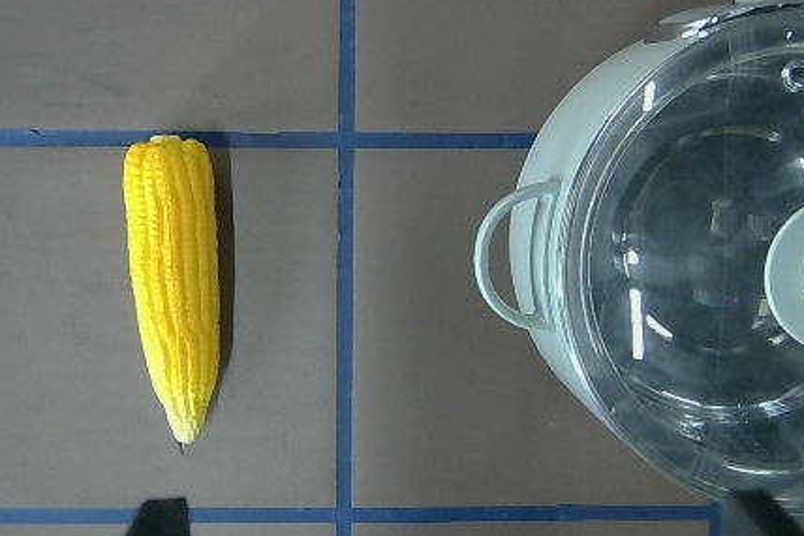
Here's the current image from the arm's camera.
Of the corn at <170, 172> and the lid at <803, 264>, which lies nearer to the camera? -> The lid
